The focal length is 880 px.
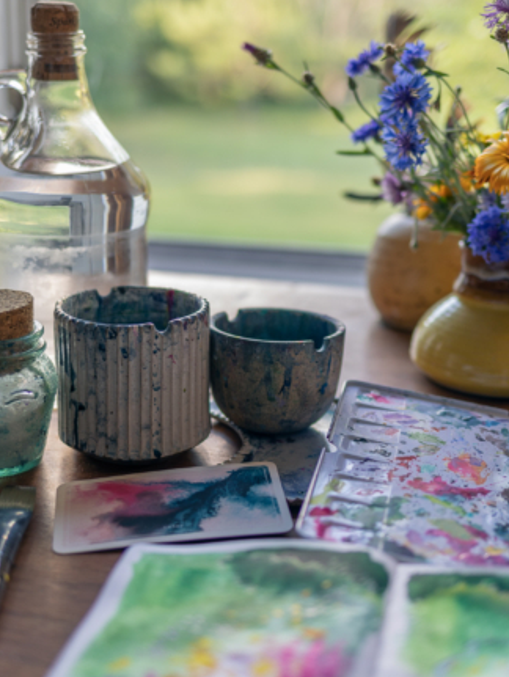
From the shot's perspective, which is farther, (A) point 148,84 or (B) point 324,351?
(A) point 148,84

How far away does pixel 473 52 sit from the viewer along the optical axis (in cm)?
145

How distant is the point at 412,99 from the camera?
68cm

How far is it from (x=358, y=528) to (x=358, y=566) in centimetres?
5

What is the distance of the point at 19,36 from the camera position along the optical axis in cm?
125

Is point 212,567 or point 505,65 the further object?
point 505,65

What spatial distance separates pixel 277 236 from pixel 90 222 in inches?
118

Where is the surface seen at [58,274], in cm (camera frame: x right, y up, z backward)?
(-17, 6, -78)

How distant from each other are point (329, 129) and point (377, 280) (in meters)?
2.10

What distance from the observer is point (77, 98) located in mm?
759

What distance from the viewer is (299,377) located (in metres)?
0.65

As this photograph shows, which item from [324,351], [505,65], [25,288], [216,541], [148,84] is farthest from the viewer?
[148,84]

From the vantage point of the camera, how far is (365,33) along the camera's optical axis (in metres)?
1.77

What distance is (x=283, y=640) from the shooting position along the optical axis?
0.44 meters

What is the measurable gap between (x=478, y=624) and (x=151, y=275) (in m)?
0.84

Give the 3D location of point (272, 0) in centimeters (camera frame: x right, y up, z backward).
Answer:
(4, 74, -192)

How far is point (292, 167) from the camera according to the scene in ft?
12.5

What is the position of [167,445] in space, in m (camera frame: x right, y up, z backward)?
(-0.06, -0.08, -0.63)

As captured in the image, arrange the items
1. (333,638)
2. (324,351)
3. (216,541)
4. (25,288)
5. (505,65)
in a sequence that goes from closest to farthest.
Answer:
(333,638) < (216,541) < (324,351) < (25,288) < (505,65)

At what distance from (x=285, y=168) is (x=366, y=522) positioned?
3424mm

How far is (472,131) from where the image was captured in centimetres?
73

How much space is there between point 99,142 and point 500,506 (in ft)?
1.49

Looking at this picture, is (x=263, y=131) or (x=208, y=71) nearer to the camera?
(x=208, y=71)
